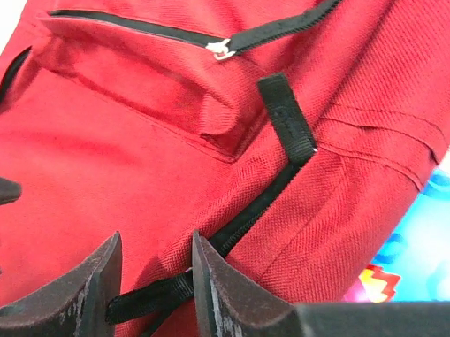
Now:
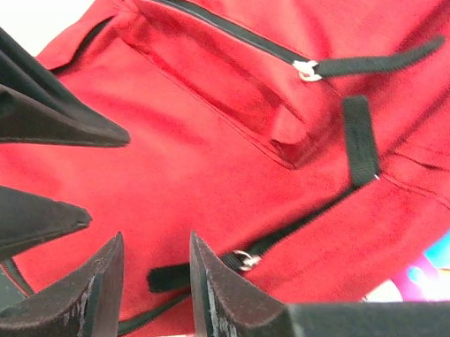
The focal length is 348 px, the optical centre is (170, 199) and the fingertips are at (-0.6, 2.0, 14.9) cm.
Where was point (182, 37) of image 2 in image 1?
[99, 50]
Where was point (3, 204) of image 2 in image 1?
out of view
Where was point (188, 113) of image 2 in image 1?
[122, 129]
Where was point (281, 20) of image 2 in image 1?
[187, 5]
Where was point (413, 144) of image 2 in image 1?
[343, 105]
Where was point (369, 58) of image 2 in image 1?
[282, 21]
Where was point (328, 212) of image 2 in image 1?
[276, 200]
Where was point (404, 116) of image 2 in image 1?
[328, 75]
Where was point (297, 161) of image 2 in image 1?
[236, 152]
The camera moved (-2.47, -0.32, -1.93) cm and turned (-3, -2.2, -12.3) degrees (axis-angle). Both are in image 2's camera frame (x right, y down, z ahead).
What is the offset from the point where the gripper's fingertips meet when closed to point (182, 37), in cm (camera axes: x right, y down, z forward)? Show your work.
Same point in image 1: (99, 50)
Lens distortion: small
Corrected for the turn = (99, 50) rotated by (3, 2.2, 12.3) degrees = (147, 18)
Parallax in x = 147 − 182 = -35 px
Pixels from centre = 147 − 170 = -23 px
Depth = (focal length × move right − pixels from centre × move ahead) / parallax = (348 × (-2.47) − (-23) × (-1.93)) / (-35) = (-859.56 − 44.39) / (-35) = -903.95 / (-35) = 25.8 cm
Right of the camera = (x − centre x) × depth / focal length = (182 − 170) × 25.8 / 348 = 0.9 cm
Down from the camera = (y − centre y) × depth / focal length = (37 − 199) × 25.8 / 348 = -12.0 cm
Offset = (right, down, depth) − fingertips = (0.9, -12.0, 25.8) − (-0.6, 2.0, 14.9) = (1.5, -14.0, 10.9) cm
Between the fingers? no
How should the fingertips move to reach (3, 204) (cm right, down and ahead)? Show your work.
Same point in image 1: out of view, so can't triangulate
Depth ≈ 16.5 cm
Right of the camera = (x − centre x) × depth / focal length = (3 − 170) × 16.5 / 348 = -7.9 cm
Down from the camera = (y − centre y) × depth / focal length = (204 − 199) × 16.5 / 348 = 0.2 cm
Offset = (right, down, depth) − fingertips = (-7.9, 0.2, 16.5) − (-0.6, 2.0, 14.9) = (-7.3, -1.8, 1.6) cm
Between the fingers? no
